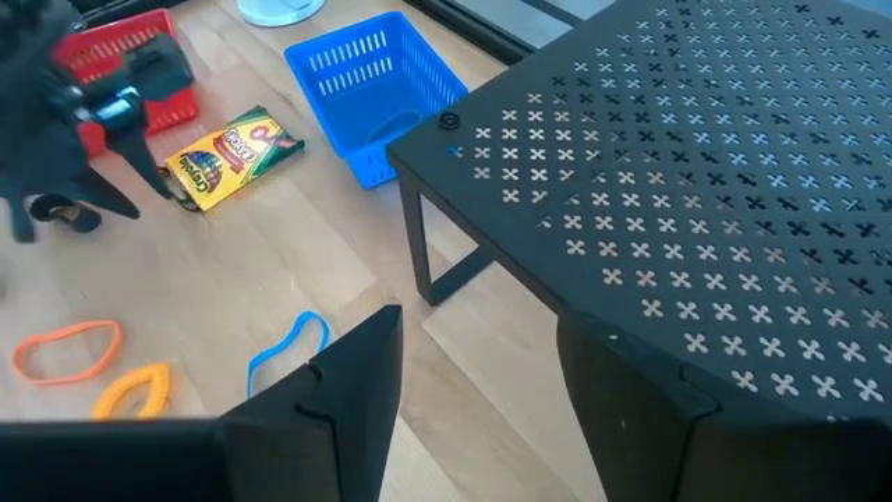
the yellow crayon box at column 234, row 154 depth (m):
0.396
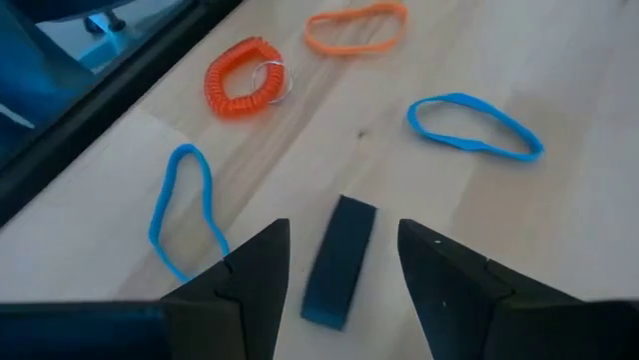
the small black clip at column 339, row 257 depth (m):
0.142
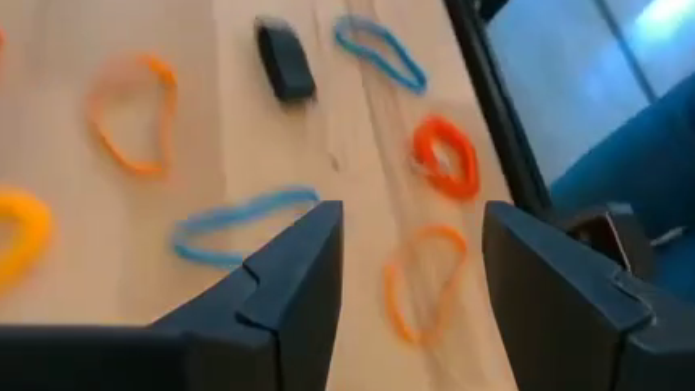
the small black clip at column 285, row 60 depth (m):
0.311
